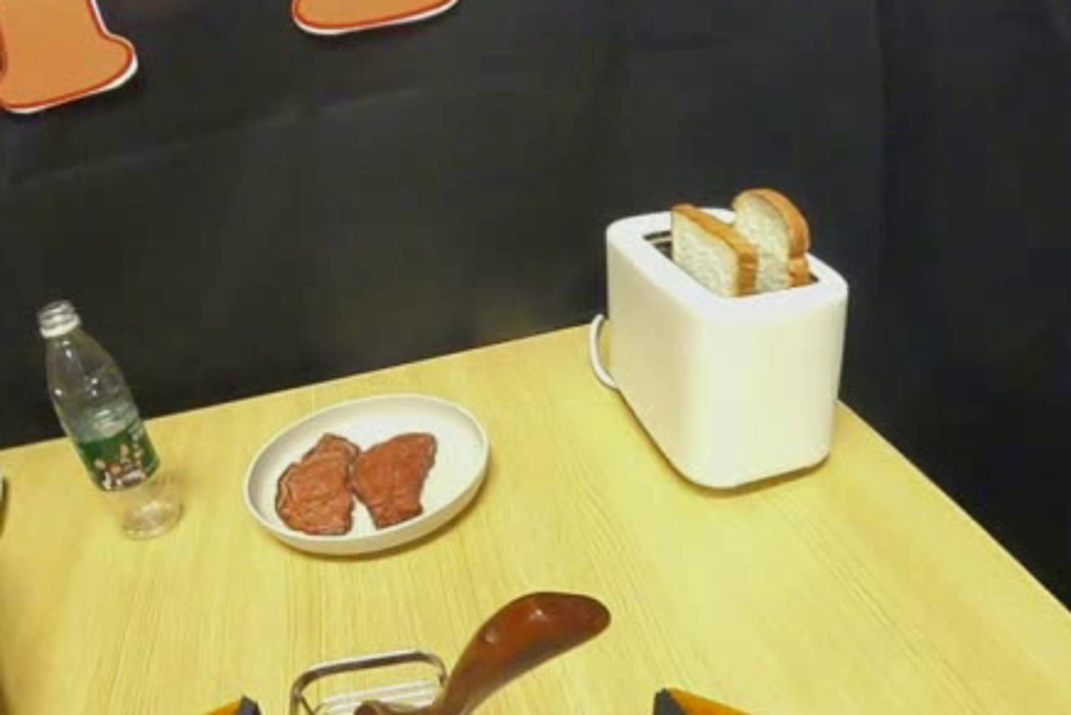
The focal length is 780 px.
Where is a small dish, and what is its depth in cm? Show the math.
Pixel: (377, 416)
Edge pixels: (246, 505), (487, 445)
Size in the image = sqrt((487 - 246)^2 + (505 - 445)^2) = 248 px
Physical size ≈ 20.2 cm
Depth = focal length * physical size / size in the image = 780 * 20.2 / 248 = 63.5 cm
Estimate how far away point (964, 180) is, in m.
0.642
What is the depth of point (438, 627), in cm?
46.1
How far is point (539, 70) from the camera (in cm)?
70.8
